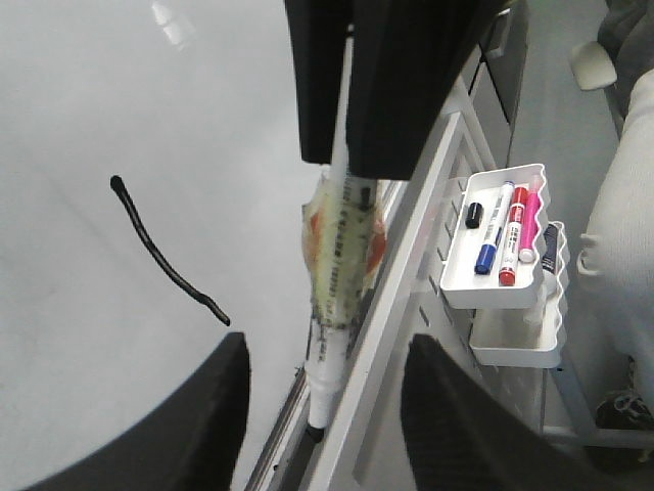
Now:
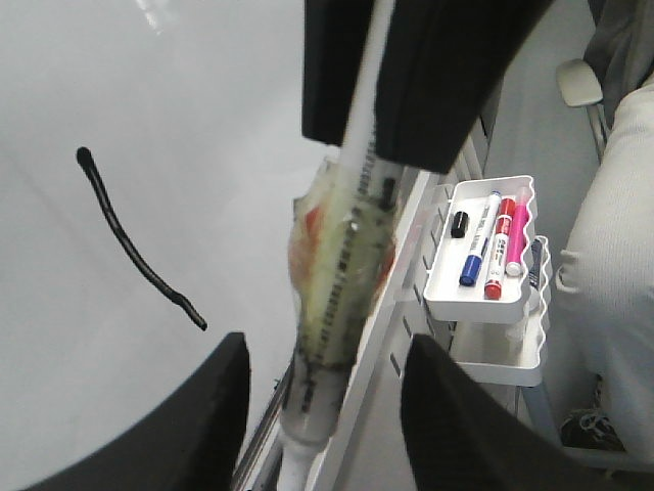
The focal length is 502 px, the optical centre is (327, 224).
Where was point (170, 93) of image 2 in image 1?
[186, 119]
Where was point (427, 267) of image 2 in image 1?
[442, 258]
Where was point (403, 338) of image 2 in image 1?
[421, 326]
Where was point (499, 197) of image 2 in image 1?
[512, 187]
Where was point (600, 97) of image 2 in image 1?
[614, 79]
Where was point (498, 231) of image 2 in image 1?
[511, 220]
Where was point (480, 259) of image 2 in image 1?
[494, 247]
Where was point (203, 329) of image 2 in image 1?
[227, 325]
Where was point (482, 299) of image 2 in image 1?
[497, 286]
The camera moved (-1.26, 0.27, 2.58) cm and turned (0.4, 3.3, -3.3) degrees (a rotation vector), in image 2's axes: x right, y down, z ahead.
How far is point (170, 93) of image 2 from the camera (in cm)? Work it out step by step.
In image 1: (186, 119)
Lens distortion: small
Corrected for the turn = (186, 119) rotated by (-0.4, -3.3, 3.3) degrees = (161, 112)
Shift in y = 112 - 93 = 19 px
Pixels from centre = 112 - 224 = -112 px
Depth = (focal length * move down - pixels from centre * move ahead) / shift = (502 * 0.27 - (-112) * 2.58) / 19 = (135.54 - (-288.96)) / 19 = 424.5 / 19 = 22.3 cm
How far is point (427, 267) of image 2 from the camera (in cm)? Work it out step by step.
In image 1: (442, 258)
Lens distortion: small
Corrected for the turn = (442, 258) rotated by (-0.4, -3.3, 3.3) degrees = (410, 267)
Shift in x = 410 - 427 = -17 px
Pixels from centre = 410 - 327 = 83 px
Depth = (focal length * move right - pixels from centre * move ahead) / shift = (502 * (-1.26) - 83 * 2.58) / (-17) = (-632.52 - 214.14) / (-17) = -846.66 / (-17) = 49.8 cm
